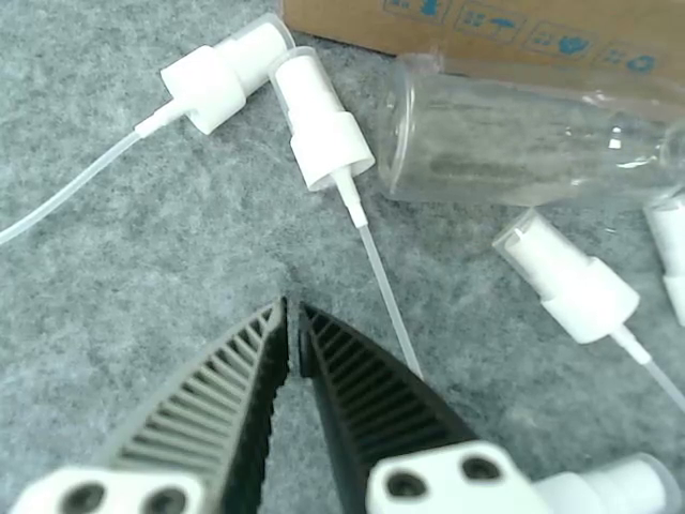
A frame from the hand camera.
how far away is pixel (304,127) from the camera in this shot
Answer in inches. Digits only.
5.4

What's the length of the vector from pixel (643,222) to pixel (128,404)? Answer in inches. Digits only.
6.6

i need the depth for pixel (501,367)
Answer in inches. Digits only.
5.7

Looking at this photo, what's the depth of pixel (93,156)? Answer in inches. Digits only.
6.1

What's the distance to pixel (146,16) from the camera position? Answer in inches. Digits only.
6.5

